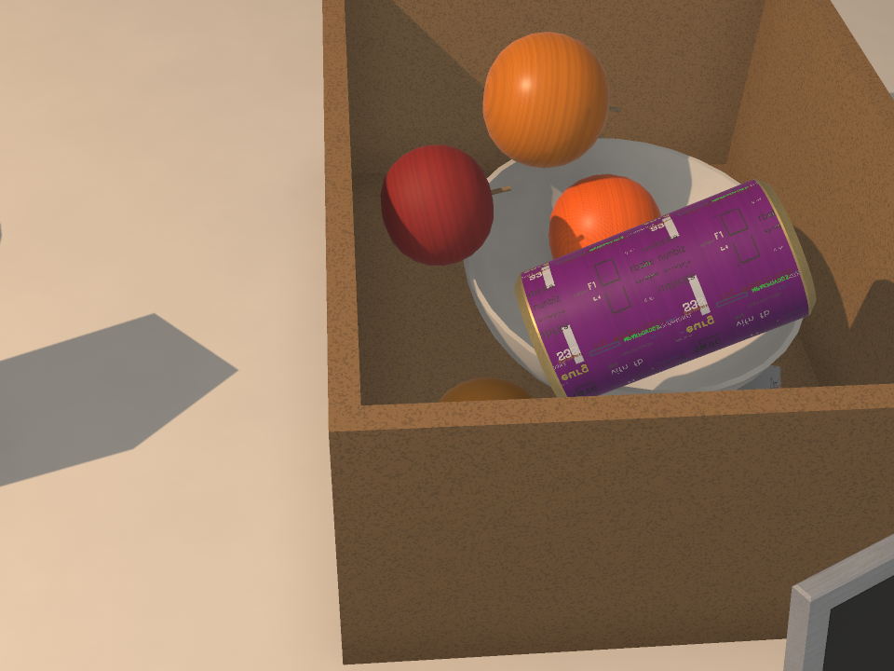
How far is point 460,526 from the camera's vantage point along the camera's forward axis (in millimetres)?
493

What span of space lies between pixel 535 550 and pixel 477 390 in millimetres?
112

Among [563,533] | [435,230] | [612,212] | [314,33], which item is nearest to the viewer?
[563,533]

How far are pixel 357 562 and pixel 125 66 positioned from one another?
1.881 feet

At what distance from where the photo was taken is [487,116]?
2.099 feet

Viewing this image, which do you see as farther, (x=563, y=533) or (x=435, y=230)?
(x=435, y=230)

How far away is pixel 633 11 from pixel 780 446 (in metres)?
0.388

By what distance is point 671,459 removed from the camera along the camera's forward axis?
0.474 m

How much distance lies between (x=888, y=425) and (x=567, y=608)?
168mm

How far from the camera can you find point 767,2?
764 mm

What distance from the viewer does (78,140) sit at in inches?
33.93

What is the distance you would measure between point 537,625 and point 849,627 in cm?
20.4

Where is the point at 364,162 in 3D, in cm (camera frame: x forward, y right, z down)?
(83.2, -5.8, -12.2)

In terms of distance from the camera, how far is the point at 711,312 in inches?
19.92

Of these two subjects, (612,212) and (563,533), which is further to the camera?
(612,212)

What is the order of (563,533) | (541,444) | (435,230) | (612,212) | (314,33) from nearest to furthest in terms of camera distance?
1. (541,444)
2. (563,533)
3. (435,230)
4. (612,212)
5. (314,33)

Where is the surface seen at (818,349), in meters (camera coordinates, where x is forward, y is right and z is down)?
(0.702, 0.222, 0.008)

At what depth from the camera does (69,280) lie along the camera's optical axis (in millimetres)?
752

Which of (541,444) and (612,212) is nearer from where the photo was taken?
(541,444)

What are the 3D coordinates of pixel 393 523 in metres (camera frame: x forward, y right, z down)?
(0.488, -0.022, 0.078)

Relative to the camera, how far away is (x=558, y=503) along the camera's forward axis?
48.8cm

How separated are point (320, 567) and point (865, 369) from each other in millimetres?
311

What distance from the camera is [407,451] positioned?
0.456 m
